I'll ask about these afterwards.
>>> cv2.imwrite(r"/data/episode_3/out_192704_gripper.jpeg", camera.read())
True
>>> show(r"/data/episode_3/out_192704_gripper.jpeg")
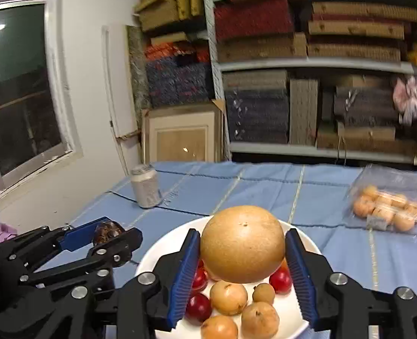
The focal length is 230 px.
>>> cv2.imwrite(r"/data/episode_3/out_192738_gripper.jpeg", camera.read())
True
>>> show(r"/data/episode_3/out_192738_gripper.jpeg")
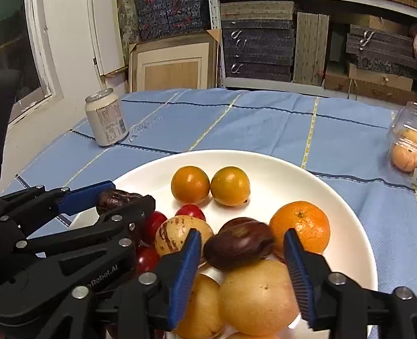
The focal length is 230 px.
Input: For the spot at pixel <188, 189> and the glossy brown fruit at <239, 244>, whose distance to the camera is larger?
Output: The spot at pixel <188, 189>
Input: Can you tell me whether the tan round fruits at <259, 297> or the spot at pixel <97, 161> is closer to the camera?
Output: The tan round fruits at <259, 297>
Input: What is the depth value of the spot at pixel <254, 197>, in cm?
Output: About 22.7 cm
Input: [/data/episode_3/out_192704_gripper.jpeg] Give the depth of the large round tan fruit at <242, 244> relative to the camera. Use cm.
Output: About 10.5 cm
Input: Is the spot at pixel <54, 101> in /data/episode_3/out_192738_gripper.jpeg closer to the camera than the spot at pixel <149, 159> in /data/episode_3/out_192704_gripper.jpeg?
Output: Yep
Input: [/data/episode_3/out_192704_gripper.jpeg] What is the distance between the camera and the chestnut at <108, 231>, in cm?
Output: About 19.2 cm
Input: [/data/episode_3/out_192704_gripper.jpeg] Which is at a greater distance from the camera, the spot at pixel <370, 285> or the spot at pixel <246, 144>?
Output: The spot at pixel <246, 144>
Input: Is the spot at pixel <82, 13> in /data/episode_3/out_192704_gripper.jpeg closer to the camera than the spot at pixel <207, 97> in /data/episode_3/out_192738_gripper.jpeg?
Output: Nope
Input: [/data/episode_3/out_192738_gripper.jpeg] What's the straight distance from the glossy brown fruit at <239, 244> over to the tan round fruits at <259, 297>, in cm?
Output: About 3.1 cm
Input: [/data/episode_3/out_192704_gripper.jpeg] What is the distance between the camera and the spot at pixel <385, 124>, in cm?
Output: About 99.9 cm
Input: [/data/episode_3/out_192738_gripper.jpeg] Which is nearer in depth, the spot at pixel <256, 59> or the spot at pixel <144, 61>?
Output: The spot at pixel <256, 59>
